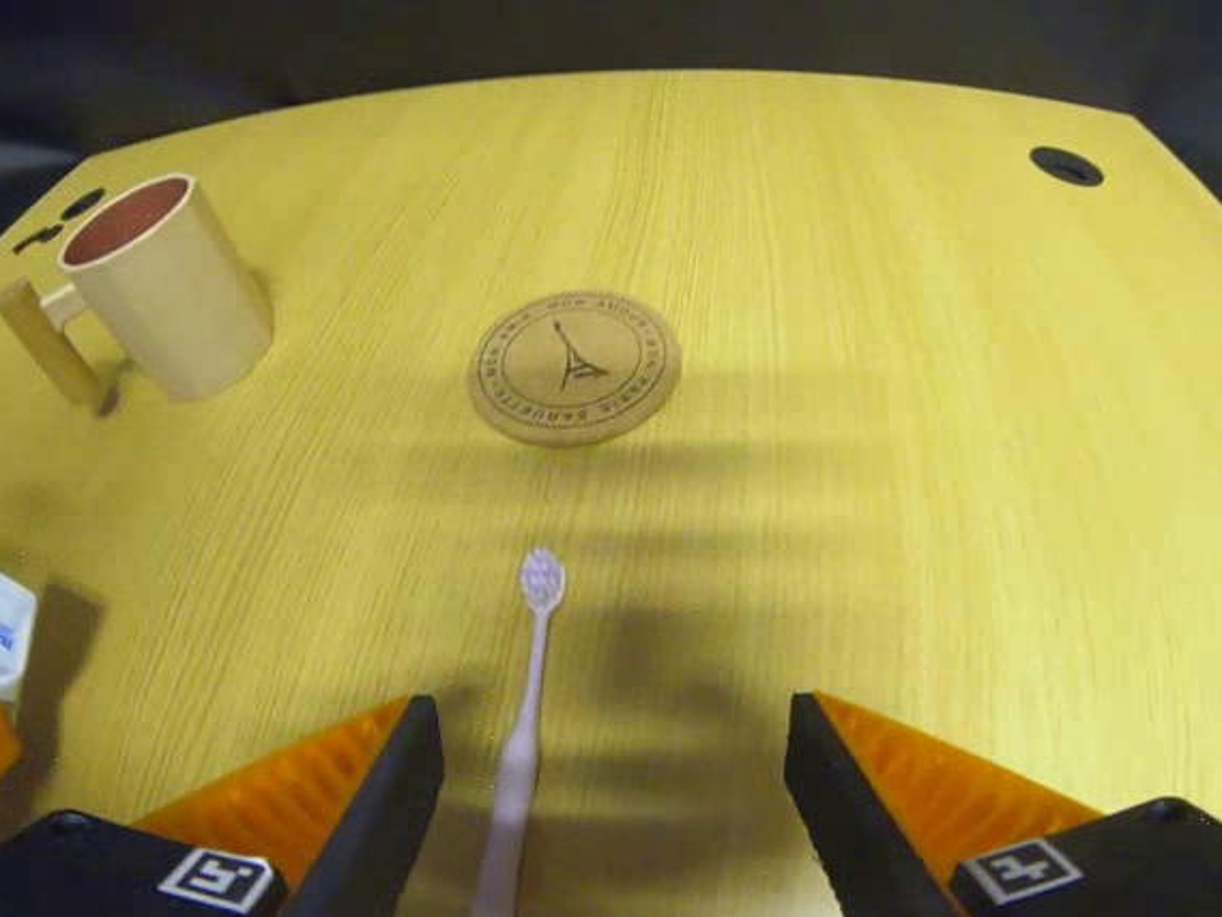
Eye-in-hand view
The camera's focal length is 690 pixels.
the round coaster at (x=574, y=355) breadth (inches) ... 3.6
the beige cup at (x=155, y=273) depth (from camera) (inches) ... 10.2
